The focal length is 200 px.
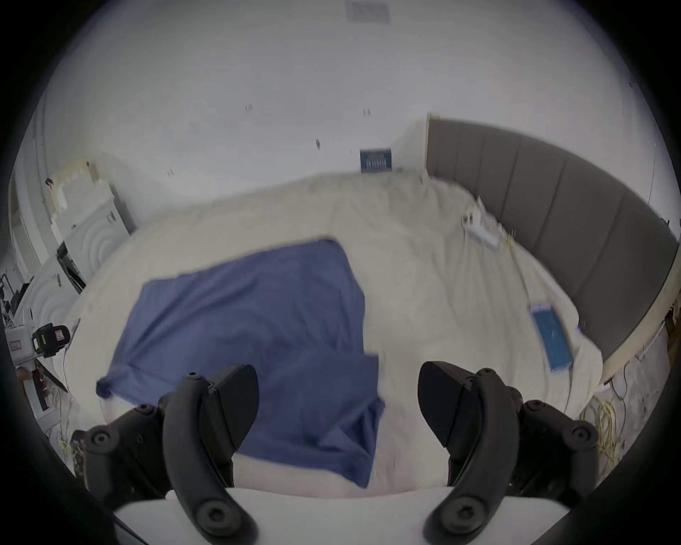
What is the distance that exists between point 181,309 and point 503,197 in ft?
2.931

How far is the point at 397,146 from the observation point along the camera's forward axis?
0.953m

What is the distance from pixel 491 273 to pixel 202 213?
1150 mm

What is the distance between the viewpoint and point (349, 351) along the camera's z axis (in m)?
0.295

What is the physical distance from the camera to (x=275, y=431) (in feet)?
0.684

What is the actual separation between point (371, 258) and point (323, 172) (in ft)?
2.672

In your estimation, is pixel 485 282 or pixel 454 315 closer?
pixel 454 315

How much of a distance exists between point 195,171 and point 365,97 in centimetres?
106.2

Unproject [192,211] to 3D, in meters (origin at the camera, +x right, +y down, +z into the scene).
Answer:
(-0.827, -0.342, 0.896)

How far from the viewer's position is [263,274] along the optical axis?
43.1cm

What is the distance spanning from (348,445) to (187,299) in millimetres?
452

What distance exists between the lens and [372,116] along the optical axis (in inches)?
33.22

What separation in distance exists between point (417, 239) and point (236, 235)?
0.541 meters

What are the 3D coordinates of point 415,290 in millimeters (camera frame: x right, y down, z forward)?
(141, 32, 363)

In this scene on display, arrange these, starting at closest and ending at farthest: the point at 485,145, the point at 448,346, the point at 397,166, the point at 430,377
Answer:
1. the point at 430,377
2. the point at 448,346
3. the point at 485,145
4. the point at 397,166

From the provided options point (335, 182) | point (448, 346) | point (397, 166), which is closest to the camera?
point (448, 346)

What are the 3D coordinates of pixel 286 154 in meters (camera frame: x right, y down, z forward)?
(-0.296, -0.643, 0.950)

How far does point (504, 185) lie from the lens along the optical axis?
416 mm

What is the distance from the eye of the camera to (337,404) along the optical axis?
9.31 inches

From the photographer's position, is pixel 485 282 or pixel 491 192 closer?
pixel 485 282

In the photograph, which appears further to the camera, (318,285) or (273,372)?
(318,285)

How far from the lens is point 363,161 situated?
1007mm

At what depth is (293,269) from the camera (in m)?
0.432
